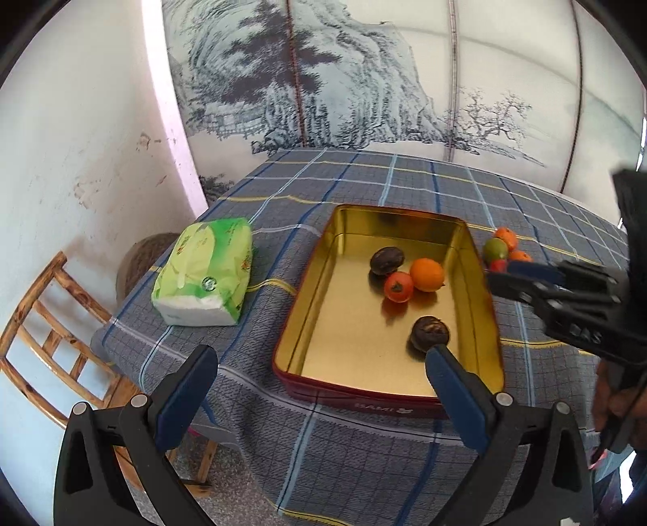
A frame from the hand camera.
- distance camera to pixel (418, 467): 14.0 cm.
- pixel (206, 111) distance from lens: 70.8 cm.
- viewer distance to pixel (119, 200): 64.3 cm.
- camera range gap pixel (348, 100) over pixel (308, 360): 41.8 cm.
